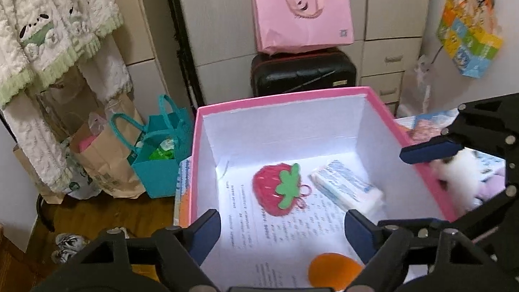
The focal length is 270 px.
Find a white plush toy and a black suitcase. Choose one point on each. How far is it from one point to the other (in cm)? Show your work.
White plush toy: at (457, 178), depth ~ 26.8 cm
Black suitcase: at (302, 71), depth ~ 85.1 cm
Difference across the image ~ 32.1 cm
Depth difference = 85.1 - 26.8 = 58.3 cm
Total distance = sqrt(difference across the image**2 + depth difference**2) = sqrt(32.1**2 + 58.3**2) = 66.6 cm
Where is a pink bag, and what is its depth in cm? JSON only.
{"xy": [302, 15], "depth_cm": 80.3}
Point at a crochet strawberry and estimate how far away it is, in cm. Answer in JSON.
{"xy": [277, 190], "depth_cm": 29.7}
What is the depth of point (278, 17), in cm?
79.6
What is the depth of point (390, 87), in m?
1.27
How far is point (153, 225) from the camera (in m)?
1.06
